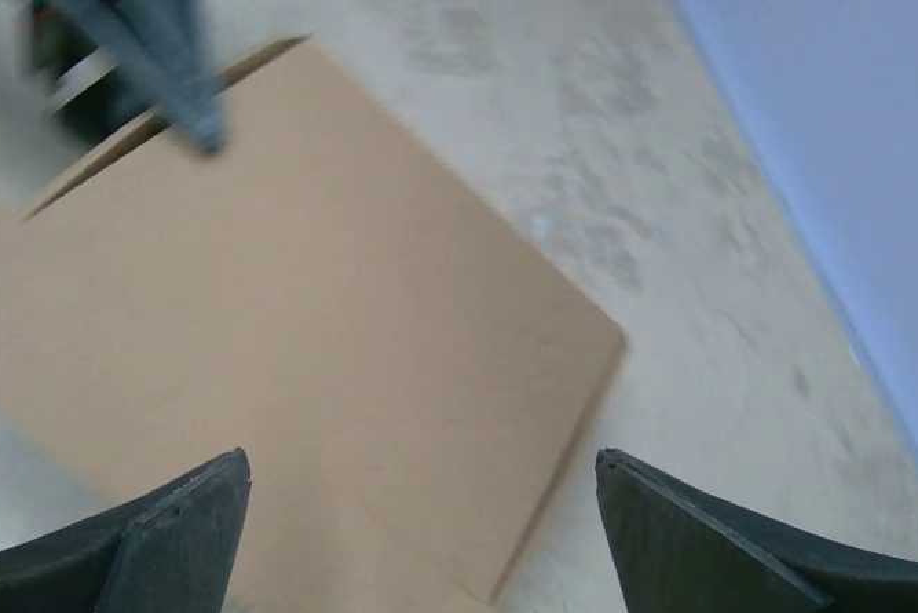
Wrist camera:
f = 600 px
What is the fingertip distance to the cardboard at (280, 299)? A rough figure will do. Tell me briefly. Straight-line range from the fingertips to the cardboard at (280, 299): 15 centimeters.
